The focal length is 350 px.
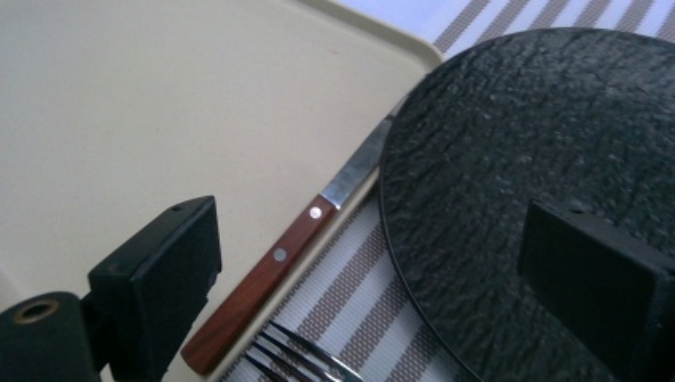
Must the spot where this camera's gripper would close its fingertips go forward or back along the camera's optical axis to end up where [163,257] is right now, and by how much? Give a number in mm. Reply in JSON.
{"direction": "back", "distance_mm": 45}

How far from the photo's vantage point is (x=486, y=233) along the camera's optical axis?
163 mm

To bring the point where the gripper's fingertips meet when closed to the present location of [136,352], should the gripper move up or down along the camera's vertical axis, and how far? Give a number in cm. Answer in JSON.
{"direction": "down", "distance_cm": 2.3}

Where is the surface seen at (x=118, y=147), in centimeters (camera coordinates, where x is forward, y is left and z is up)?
(21.7, 13.8, 2.7)

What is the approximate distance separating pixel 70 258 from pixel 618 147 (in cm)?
30.0

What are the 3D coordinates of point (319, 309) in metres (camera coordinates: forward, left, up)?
(0.166, 0.009, -0.057)

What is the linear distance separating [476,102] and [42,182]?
0.863 feet

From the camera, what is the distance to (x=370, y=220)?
7.23 inches

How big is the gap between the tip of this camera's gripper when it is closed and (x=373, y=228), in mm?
71

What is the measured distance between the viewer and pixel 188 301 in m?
0.078

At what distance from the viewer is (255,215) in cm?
18.9

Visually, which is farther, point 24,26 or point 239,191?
point 24,26

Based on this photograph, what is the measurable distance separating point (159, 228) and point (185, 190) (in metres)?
0.133

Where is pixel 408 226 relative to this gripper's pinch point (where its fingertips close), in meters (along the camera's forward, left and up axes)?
(0.048, -0.024, -0.010)

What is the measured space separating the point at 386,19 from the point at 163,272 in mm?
239

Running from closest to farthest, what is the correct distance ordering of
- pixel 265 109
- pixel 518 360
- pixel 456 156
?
pixel 518 360 < pixel 456 156 < pixel 265 109

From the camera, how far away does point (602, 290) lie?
0.069m

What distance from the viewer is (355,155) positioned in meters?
0.194

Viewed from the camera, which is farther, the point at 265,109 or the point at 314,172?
the point at 265,109

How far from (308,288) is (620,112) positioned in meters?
0.192

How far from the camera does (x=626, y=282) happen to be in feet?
0.211

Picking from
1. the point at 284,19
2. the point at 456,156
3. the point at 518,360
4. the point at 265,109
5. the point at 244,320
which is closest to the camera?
the point at 518,360

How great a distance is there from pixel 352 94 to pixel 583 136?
0.430 feet

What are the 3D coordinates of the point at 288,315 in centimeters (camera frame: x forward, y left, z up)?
(16.6, 2.3, -6.0)

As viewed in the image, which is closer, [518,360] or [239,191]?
[518,360]

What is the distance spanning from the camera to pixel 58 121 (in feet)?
0.755

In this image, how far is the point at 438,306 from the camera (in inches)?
5.66
